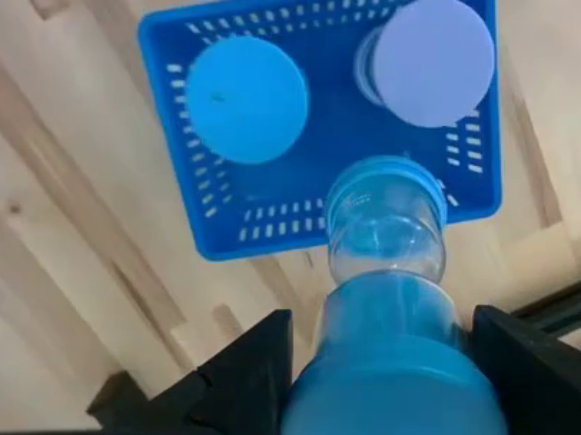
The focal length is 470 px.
If the lavender roll at 434,57 tows the blue roll at 248,98 behind it, which way is the pair heading in the image, left or right?
A) right
B) left
-> A
A sideways reach starts at the lavender roll at 434,57 and ends at the blue roll at 248,98. Which image direction is that, left or right?
A) right
B) left
-> B
